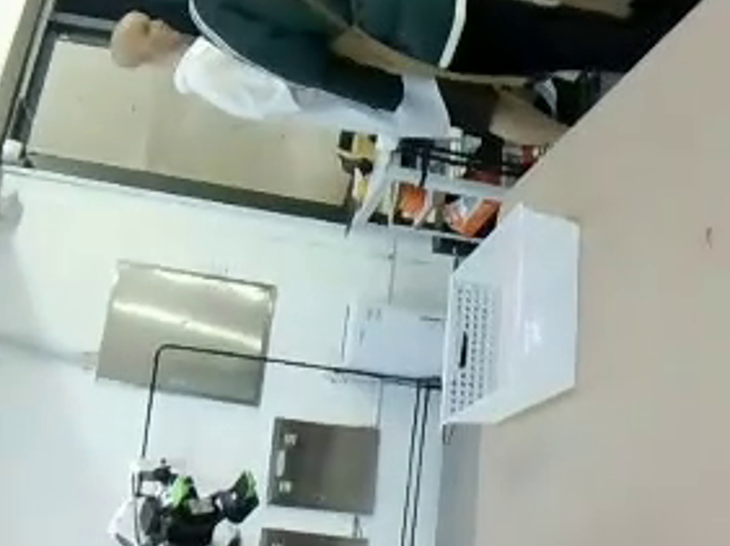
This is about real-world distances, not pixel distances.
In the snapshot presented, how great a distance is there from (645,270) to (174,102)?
409.5 centimetres

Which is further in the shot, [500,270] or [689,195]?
[500,270]

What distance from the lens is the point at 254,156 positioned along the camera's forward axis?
4.693 metres

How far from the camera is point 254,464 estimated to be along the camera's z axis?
4.159m

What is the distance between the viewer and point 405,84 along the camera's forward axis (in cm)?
247.8

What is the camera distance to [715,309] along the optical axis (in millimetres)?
721

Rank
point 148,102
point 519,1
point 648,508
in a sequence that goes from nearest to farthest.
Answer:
point 648,508, point 519,1, point 148,102

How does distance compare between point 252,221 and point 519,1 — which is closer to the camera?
point 519,1

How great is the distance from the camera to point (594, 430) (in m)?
0.916

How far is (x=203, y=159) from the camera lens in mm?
4631

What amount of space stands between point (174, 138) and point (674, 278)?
160.14 inches

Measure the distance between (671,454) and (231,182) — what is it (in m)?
4.022

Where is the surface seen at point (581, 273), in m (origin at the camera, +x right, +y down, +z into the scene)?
(0.237, 0.000, 1.021)

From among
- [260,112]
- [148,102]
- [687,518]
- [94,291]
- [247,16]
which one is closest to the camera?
[687,518]

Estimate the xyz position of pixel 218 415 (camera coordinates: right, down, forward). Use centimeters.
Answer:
(-66.3, 63.4, 417.9)

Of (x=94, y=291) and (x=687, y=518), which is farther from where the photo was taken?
(x=94, y=291)

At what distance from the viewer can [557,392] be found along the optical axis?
103.5 centimetres

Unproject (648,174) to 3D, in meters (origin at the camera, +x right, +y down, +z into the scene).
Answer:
(0.275, -0.097, 0.887)

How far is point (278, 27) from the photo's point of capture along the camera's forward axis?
83.71 inches

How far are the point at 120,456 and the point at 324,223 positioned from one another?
4.790 ft

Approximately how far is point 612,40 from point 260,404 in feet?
8.275

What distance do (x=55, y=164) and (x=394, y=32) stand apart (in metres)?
2.684

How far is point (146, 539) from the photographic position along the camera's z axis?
46.53 inches
